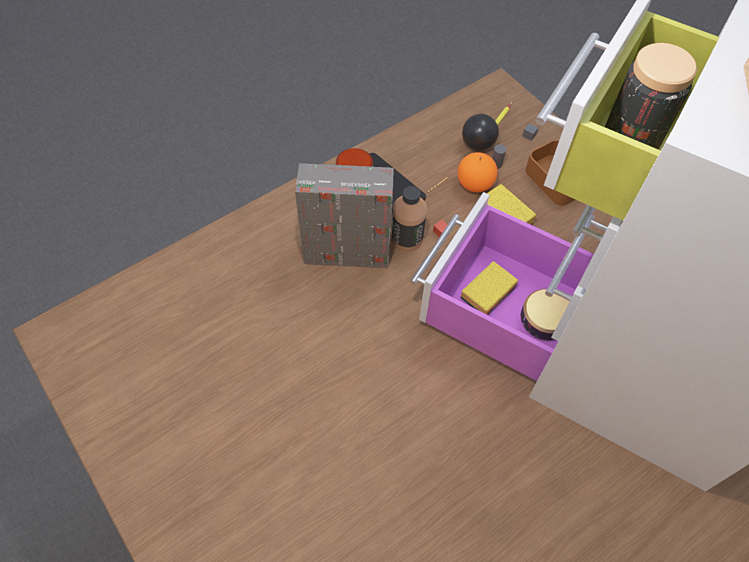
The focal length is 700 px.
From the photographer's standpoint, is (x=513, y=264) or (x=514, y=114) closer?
(x=513, y=264)

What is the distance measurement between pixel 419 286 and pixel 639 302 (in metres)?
0.493

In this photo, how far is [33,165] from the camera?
8.386 ft

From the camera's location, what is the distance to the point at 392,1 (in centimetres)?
306.3

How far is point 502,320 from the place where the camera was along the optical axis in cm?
120.4

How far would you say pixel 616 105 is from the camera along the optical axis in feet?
2.547

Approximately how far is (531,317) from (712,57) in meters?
0.555

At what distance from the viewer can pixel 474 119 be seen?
54.16 inches

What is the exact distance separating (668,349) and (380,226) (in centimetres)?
49.6

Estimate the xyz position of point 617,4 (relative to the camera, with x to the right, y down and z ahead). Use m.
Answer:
(1.063, -1.210, 3.081)

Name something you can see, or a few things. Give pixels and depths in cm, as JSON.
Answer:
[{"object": "ball", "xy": [480, 132], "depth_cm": 136.7}, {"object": "box", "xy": [345, 214], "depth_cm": 114.2}]

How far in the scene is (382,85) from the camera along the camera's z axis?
2.797 m

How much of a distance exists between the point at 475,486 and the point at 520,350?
219 millimetres

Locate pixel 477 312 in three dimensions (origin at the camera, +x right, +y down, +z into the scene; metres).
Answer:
(0.161, 0.049, 1.094)

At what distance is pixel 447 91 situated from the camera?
278.5 cm

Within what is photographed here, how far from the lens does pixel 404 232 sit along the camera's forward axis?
1.244 m

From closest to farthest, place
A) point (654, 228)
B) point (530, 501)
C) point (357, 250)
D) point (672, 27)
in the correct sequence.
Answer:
point (654, 228) → point (672, 27) → point (530, 501) → point (357, 250)

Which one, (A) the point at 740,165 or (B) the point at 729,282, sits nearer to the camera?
(A) the point at 740,165
